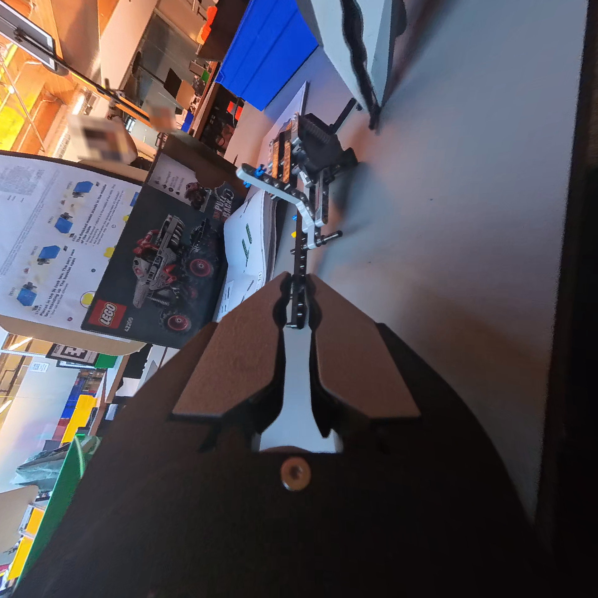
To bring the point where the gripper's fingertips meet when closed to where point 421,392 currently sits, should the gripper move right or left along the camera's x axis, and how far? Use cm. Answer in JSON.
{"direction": "right", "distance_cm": 3.4}

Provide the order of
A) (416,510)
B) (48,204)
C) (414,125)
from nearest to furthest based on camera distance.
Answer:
(416,510) → (414,125) → (48,204)

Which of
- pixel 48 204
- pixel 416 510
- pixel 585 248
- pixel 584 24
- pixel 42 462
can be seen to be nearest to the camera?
pixel 416 510

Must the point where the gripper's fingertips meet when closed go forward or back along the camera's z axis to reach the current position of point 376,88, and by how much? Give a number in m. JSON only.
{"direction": "forward", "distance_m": 0.050}

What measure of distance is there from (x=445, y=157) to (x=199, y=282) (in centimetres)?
32.6

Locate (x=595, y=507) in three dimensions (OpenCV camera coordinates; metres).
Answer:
(0.085, 0.060, 0.072)

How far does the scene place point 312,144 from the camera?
18.7 cm

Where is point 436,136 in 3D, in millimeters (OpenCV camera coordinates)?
(87, -102, 159)

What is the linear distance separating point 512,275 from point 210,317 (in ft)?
1.151

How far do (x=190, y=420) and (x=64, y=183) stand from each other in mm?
605

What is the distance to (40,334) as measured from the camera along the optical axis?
39.5 cm

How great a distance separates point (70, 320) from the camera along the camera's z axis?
0.405 m

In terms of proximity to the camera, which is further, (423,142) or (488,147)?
(423,142)

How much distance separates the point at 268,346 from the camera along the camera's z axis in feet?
0.278

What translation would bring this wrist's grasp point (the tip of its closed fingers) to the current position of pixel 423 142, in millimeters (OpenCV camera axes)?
(82, -88, 13)

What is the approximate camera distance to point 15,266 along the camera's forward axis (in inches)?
16.19

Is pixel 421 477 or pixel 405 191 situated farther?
pixel 405 191

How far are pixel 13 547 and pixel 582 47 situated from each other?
8.619 ft

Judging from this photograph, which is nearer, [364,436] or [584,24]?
[364,436]

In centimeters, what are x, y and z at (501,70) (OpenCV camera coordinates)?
(11.2, -12.6, 13.9)

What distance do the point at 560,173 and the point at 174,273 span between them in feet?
1.220

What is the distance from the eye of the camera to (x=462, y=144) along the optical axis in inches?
5.63

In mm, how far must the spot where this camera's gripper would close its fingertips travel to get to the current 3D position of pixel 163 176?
314

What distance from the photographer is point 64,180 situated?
454 millimetres

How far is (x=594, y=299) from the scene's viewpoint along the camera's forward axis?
0.085 meters

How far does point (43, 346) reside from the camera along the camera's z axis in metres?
4.803

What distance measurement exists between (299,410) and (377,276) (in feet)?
0.346
